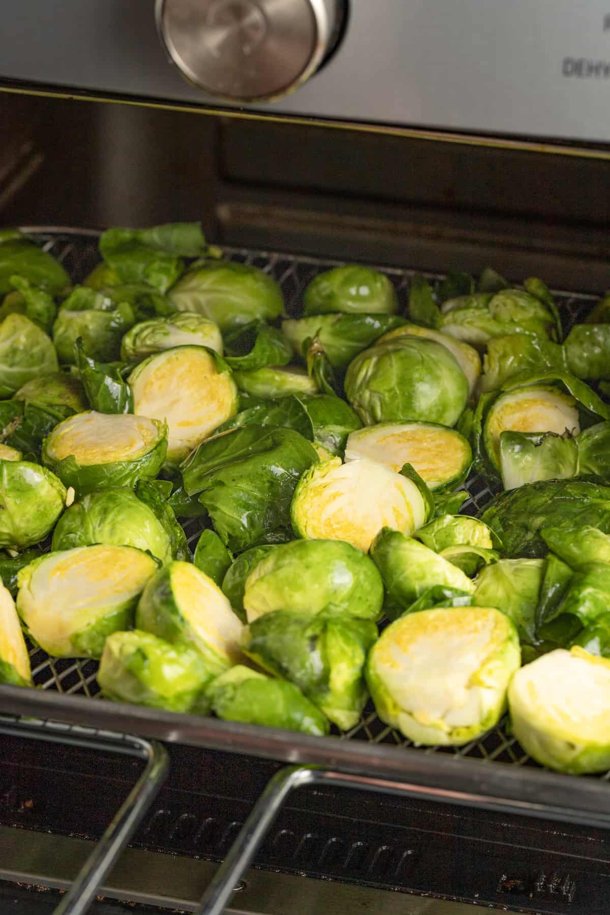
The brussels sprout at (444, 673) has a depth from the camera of 0.368 meters.
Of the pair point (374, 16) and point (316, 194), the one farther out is point (316, 194).
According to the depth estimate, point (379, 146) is 0.532 meters from the camera.
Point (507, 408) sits 0.462 meters from the camera.
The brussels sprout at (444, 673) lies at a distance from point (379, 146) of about 0.227 meters.
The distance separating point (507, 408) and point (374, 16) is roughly 0.142 meters.
